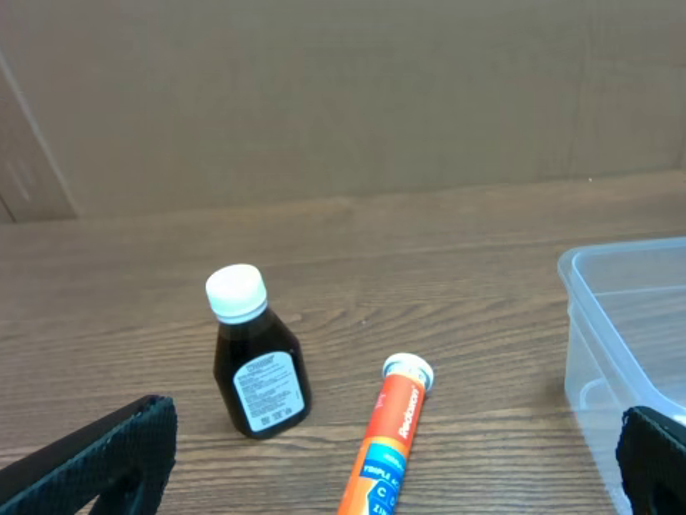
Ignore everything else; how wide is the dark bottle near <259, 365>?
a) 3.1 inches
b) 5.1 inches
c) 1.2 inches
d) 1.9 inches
d
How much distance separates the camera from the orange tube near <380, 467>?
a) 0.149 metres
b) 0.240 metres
b
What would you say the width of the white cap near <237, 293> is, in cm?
2.9 centimetres
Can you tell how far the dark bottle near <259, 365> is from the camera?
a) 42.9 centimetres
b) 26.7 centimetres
b
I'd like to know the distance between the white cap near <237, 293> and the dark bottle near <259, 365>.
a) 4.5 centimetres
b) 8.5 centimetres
a
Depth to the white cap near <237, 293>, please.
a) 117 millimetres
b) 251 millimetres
b
